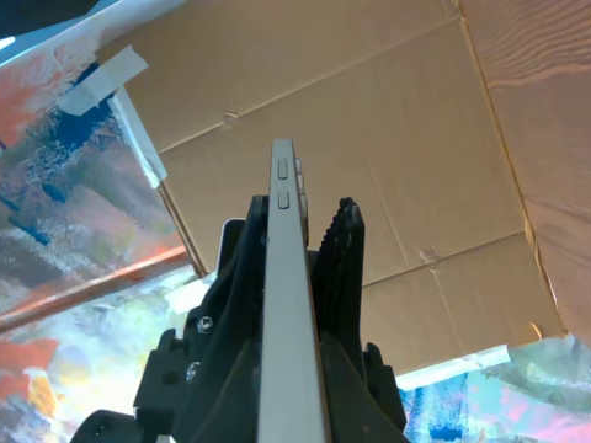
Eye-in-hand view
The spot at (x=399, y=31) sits 656mm from the camera.
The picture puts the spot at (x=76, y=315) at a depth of 833mm.
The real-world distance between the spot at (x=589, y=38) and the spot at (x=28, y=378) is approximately 1144mm.
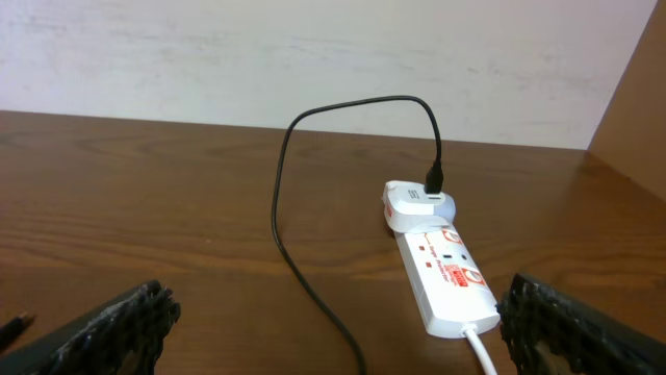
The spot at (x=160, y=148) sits 514mm from the camera.
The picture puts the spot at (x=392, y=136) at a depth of 622mm.
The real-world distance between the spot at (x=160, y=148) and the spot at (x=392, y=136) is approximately 390mm.
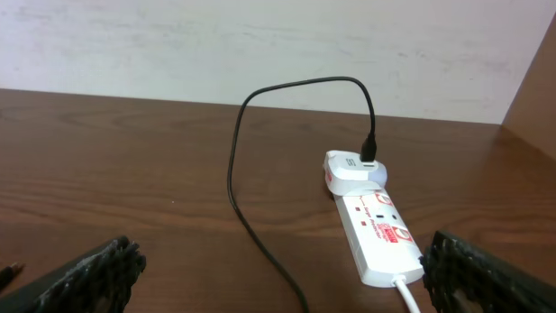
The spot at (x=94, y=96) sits 595mm from the camera.
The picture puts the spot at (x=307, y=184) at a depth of 401mm.
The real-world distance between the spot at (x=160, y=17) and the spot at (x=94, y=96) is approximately 221mm.
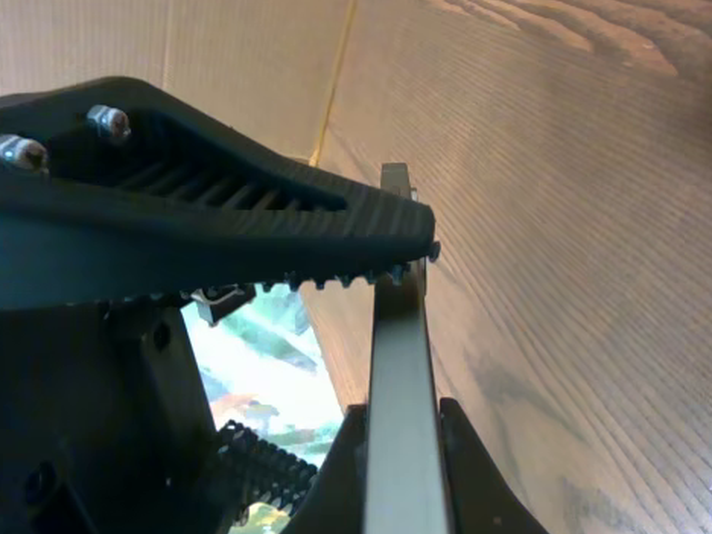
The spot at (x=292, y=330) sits 946mm from the camera.
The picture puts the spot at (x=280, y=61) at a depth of 664mm.
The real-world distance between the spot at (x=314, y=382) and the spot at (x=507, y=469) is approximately 751mm.
